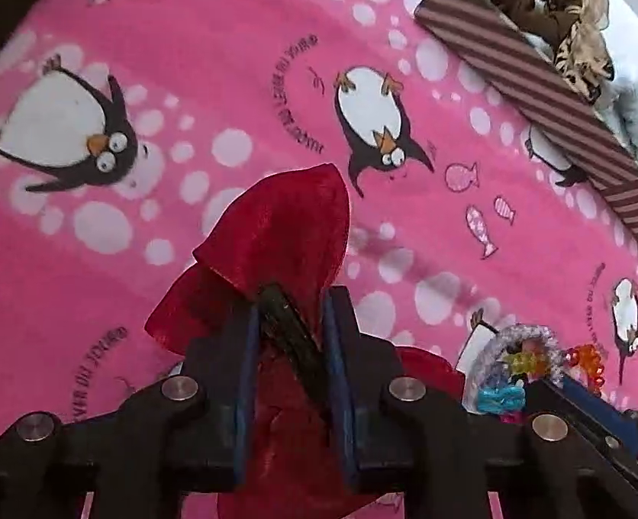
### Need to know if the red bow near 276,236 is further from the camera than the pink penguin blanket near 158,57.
no

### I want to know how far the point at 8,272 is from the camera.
The point at 8,272 is at a depth of 12 cm.

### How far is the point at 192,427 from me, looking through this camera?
The camera sees the point at 192,427 at a depth of 7 cm.

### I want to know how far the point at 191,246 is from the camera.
The point at 191,246 sits 15 cm from the camera.

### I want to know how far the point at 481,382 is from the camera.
In camera coordinates, the point at 481,382 has a depth of 19 cm.

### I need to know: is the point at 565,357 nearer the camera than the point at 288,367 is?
no

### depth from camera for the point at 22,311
The camera is separated from the point at 22,311 by 12 cm.

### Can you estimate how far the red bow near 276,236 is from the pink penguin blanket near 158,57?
The red bow near 276,236 lies at a distance from the pink penguin blanket near 158,57 of about 9 cm.

